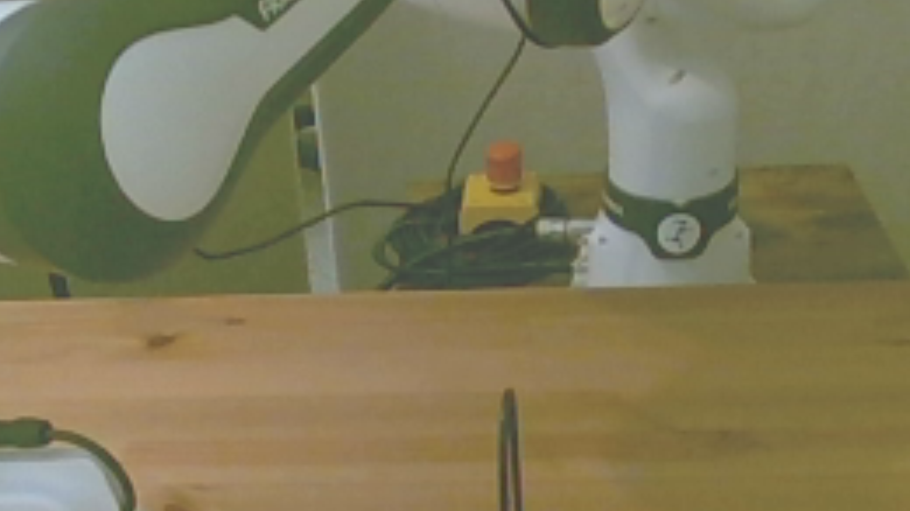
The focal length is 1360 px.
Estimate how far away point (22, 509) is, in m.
0.486
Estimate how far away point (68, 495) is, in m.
0.487
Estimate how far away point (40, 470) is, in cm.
49.2
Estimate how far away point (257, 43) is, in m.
0.502
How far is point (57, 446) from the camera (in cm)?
48.5
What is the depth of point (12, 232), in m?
0.453
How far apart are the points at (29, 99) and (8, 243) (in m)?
0.056
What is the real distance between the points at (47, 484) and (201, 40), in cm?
16.6
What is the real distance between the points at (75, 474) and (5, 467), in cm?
3.0
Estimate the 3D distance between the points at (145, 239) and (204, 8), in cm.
8.6
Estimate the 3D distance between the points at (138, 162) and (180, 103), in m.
0.027
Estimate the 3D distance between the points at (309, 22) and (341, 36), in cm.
2.3
